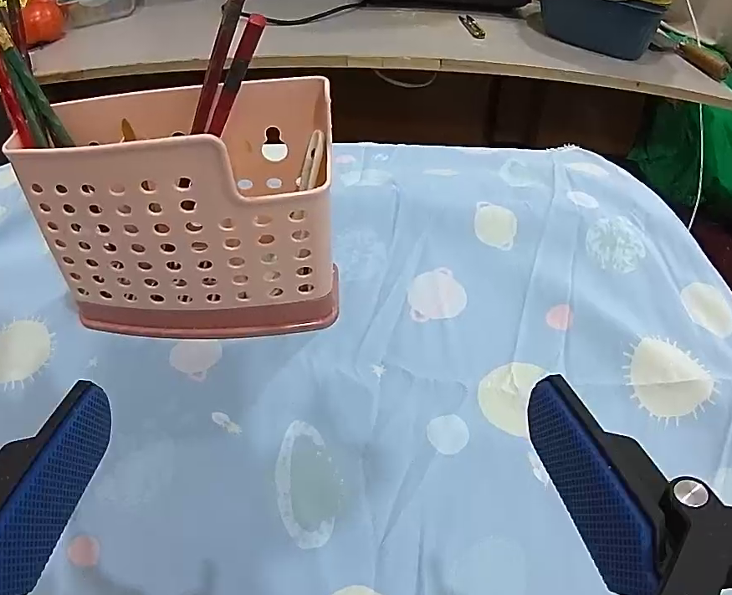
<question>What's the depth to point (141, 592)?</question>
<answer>21.6 centimeters</answer>
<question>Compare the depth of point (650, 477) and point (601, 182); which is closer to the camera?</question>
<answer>Point (650, 477)</answer>
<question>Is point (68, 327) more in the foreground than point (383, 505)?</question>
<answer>Nope</answer>
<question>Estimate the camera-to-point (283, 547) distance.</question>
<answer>24.1 centimeters</answer>
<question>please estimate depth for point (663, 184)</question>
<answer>81.9 centimeters</answer>
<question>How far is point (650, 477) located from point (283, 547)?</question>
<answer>21.2 centimeters</answer>
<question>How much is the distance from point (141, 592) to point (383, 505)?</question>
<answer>13.4 centimeters</answer>
